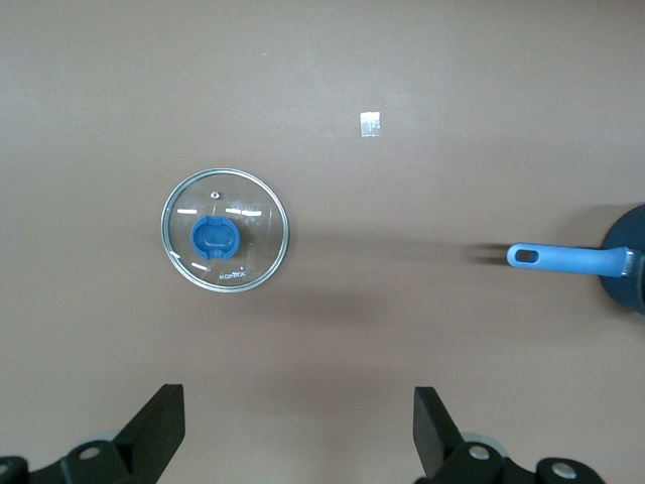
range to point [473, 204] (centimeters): 52.9
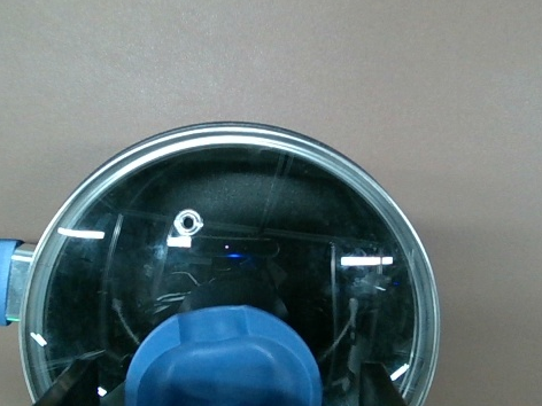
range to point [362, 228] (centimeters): 18.2
